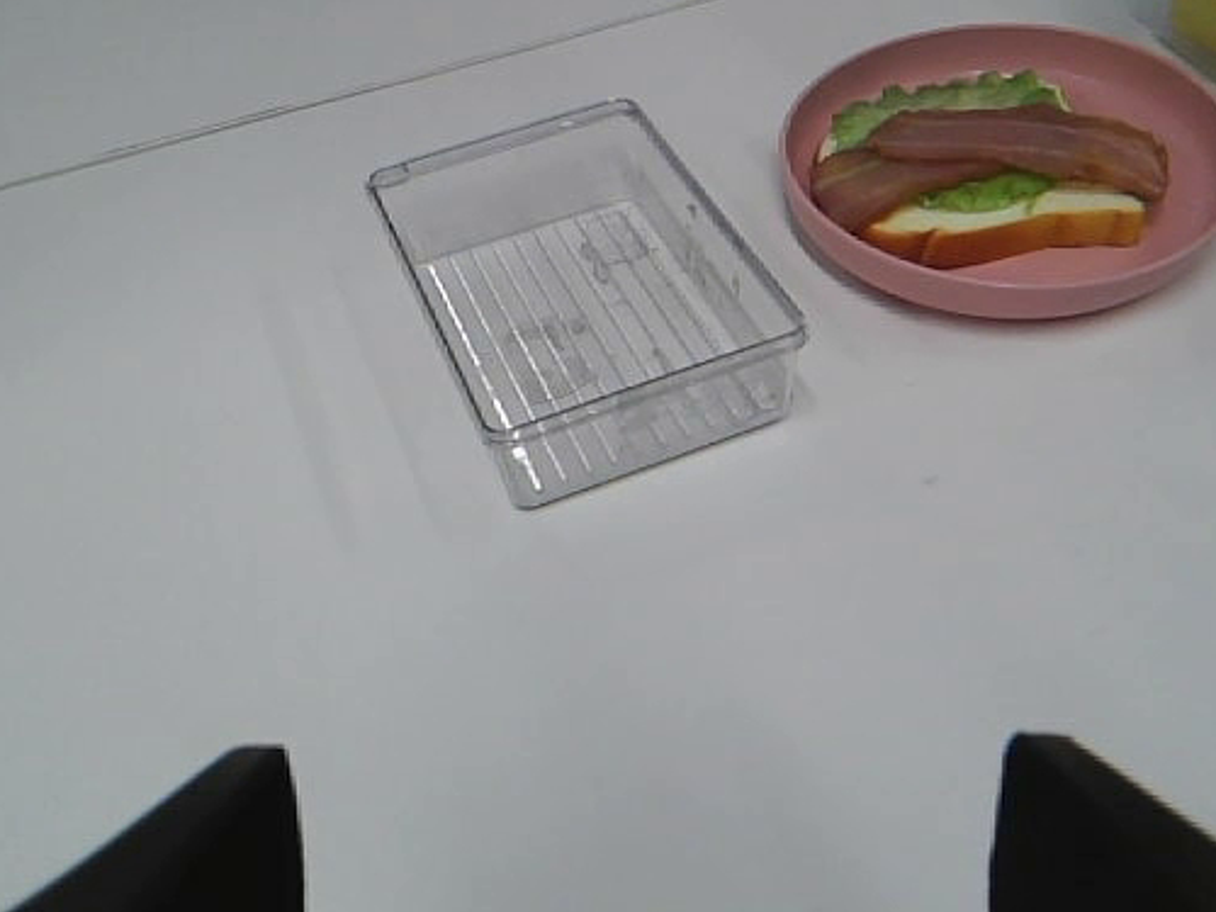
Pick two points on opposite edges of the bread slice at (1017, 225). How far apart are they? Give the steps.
Physical span ~ 12.0 cm
Edges: (872, 244), (1145, 209)
Span in pixels = sqrt((1145 - 872)**2 + (244 - 209)**2) = 275 px
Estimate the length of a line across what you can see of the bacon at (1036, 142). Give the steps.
Physical span ~ 12.7 cm
Edges: (890, 120), (1166, 163)
Span in pixels = sqrt((1166 - 890)**2 + (163 - 120)**2) = 279 px
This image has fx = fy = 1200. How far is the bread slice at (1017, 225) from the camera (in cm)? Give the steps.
Distance from the camera = focal length * physical span / span in pixels = 1200 * 12.0 / 275 = 52.4 cm
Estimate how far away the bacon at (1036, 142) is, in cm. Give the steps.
Distance from the camera = focal length * physical span / span in pixels = 1200 * 12.7 / 279 = 54.6 cm
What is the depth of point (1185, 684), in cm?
40.5
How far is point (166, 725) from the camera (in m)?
0.42
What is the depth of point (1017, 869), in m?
0.12
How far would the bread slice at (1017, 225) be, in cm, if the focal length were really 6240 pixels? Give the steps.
Distance from the camera = focal length * physical span / span in pixels = 6240 * 12.0 / 275 = 272.3 cm
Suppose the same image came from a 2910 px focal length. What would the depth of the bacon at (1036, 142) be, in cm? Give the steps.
Distance from the camera = focal length * physical span / span in pixels = 2910 * 12.7 / 279 = 132.5 cm
